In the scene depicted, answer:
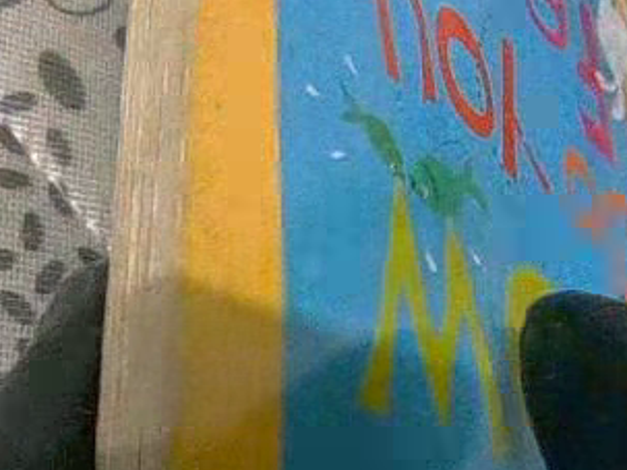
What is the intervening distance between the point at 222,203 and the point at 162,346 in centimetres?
1.6

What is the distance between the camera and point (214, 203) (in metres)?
0.078

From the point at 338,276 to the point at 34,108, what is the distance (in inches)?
1.51

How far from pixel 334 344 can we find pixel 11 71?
4.7 centimetres

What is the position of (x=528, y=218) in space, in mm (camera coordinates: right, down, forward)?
(35, -3, 140)

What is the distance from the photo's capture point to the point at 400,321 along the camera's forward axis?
0.315 feet

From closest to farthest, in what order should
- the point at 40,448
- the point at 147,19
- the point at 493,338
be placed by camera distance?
the point at 40,448, the point at 147,19, the point at 493,338

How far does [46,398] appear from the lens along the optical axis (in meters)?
0.073

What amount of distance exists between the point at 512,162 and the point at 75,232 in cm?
7.8

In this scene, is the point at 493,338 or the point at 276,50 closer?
the point at 276,50

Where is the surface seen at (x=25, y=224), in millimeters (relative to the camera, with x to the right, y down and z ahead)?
(-30, -1, 88)

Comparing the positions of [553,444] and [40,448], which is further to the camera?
[553,444]

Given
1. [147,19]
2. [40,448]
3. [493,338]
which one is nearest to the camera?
[40,448]

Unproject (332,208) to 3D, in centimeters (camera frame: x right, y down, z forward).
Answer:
(0.2, -0.3, 9.2)

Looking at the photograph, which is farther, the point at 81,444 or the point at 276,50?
the point at 276,50

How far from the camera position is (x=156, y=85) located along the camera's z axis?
0.274ft

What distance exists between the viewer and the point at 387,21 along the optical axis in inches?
4.52

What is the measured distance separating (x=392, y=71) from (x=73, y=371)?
0.195 feet

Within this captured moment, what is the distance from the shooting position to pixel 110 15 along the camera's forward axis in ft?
0.331

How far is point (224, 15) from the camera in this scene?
0.088 m

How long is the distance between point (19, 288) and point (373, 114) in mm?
47

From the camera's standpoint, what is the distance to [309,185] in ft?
0.296

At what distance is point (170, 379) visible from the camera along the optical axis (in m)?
0.069
